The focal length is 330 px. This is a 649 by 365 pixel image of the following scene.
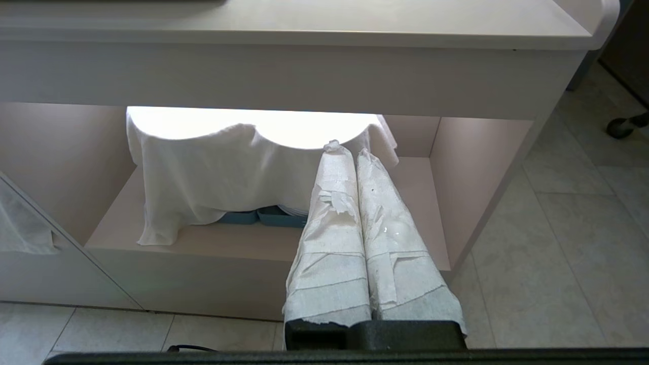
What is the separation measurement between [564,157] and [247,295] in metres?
1.465

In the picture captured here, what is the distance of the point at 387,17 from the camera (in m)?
0.355

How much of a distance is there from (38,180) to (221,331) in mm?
644

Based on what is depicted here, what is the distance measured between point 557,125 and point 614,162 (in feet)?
0.925

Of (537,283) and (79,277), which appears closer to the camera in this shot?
(79,277)

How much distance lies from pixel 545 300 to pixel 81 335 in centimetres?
148.3

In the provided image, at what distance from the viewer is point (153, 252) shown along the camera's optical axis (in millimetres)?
742

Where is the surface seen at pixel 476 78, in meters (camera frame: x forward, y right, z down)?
(0.372, 0.172, -0.120)

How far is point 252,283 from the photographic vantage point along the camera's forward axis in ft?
2.689

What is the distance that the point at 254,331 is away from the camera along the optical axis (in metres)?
1.009

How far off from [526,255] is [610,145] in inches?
31.73

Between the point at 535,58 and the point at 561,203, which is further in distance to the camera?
the point at 561,203

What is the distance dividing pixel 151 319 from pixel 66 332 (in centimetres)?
25.7

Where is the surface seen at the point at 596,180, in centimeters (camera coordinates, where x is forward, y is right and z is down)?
(137.8, 114.7, -1.0)

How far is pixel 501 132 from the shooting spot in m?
0.501

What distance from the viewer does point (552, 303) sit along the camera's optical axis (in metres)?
1.068

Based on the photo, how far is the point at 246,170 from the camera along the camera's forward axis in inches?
25.76

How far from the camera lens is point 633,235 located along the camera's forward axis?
1.228 m

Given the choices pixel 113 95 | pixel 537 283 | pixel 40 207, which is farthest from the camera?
pixel 537 283

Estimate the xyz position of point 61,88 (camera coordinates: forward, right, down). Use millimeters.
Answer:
(421, -342, -123)

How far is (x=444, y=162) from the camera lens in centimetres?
78.2

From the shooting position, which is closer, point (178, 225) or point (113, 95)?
point (113, 95)

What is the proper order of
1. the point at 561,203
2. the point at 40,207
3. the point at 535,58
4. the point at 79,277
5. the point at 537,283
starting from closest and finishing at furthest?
the point at 535,58, the point at 40,207, the point at 79,277, the point at 537,283, the point at 561,203
